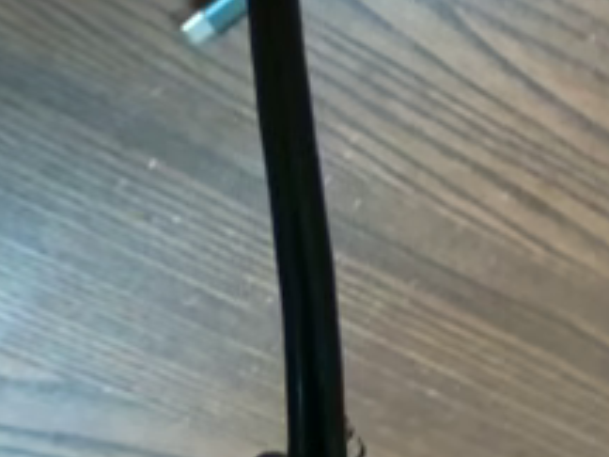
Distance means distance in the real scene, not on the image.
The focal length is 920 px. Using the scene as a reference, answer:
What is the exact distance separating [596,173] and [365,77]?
0.282 feet

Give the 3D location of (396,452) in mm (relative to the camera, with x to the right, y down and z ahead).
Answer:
(33, 80, 334)

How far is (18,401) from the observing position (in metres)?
0.303

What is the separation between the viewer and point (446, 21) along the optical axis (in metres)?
0.269

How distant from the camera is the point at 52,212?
0.907ft

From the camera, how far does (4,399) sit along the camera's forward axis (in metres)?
0.301

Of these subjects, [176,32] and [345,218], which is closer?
[176,32]

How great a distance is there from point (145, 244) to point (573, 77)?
0.469ft

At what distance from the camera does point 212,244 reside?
0.947 ft

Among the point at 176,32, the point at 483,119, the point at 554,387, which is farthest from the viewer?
the point at 554,387

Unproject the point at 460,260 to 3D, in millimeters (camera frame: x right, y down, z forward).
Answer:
(52, 11, 304)

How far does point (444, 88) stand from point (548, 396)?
0.414 feet

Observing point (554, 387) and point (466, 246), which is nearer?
point (466, 246)

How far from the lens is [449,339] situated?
31.7cm

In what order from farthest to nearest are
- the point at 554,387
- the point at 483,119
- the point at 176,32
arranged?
the point at 554,387
the point at 483,119
the point at 176,32

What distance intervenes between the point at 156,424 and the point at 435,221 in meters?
0.116

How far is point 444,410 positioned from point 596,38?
0.139 metres

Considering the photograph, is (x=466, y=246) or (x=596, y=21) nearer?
(x=596, y=21)

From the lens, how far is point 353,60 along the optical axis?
0.885ft

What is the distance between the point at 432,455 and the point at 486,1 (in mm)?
165

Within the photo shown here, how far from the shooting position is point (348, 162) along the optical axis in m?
0.284

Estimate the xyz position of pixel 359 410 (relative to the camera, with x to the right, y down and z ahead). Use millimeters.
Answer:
(20, 63, 324)

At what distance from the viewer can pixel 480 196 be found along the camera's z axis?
29.5 centimetres
